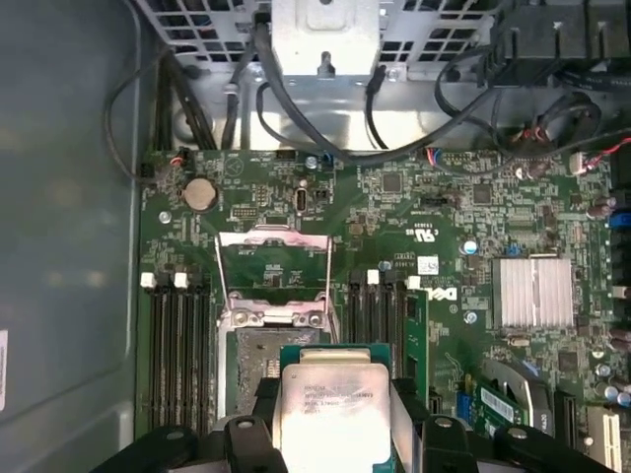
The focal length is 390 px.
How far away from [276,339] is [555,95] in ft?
0.765

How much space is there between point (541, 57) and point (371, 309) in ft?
0.522

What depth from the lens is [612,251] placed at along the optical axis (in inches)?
9.71

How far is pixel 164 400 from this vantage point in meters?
0.243

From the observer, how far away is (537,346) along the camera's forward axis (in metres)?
0.244

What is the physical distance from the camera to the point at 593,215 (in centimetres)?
24.7

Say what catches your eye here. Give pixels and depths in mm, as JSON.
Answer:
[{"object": "finned heat sink", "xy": [536, 292], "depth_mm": 236}, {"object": "cpu cover", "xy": [271, 240], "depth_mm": 251}]

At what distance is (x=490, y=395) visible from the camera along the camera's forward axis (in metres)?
0.206

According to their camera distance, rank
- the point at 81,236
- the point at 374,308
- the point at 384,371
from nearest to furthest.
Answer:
the point at 384,371 < the point at 81,236 < the point at 374,308

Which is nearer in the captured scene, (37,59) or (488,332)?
(37,59)

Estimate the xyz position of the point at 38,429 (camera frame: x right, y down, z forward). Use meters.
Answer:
(-0.117, 0.080, 0.165)

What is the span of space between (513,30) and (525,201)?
10.9 centimetres

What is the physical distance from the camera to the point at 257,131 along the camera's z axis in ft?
0.886

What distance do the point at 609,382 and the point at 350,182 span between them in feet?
0.672

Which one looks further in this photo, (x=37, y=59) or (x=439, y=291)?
(x=439, y=291)

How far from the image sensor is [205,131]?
0.266 metres

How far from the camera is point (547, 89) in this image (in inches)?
9.59

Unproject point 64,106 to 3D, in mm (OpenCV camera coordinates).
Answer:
(-115, -62, 179)
